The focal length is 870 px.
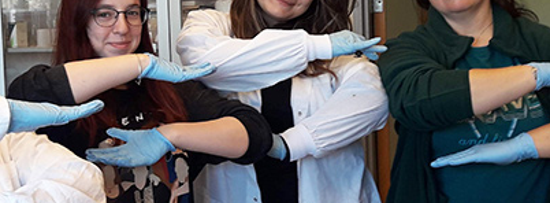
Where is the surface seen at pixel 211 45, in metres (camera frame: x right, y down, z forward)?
(-0.13, -0.12, 1.81)

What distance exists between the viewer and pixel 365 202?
193cm

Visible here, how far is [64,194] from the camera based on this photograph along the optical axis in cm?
127

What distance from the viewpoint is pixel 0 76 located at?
383 centimetres

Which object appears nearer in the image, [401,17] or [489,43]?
[489,43]

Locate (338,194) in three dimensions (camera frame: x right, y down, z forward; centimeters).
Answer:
(13, 20, 187)

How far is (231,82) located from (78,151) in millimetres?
391

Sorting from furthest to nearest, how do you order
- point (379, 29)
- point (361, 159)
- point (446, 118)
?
point (379, 29), point (361, 159), point (446, 118)

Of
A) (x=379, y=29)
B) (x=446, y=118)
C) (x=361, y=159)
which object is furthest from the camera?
(x=379, y=29)

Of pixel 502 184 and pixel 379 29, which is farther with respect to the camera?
pixel 379 29

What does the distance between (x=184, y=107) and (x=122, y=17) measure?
0.22 meters

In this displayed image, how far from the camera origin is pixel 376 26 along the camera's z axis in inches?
143

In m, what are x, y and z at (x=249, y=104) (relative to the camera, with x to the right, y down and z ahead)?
(-0.05, 0.01, 1.84)

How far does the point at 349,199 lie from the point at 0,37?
95.5 inches

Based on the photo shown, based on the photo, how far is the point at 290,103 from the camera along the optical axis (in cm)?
187

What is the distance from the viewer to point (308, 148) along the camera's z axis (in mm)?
1756

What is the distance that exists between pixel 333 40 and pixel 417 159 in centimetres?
29

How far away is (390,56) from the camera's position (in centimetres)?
177

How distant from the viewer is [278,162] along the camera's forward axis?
1853 millimetres

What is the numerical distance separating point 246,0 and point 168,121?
0.37 m

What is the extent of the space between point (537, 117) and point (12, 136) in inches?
38.7

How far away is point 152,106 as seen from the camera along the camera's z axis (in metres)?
1.69

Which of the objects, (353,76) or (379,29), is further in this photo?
(379,29)
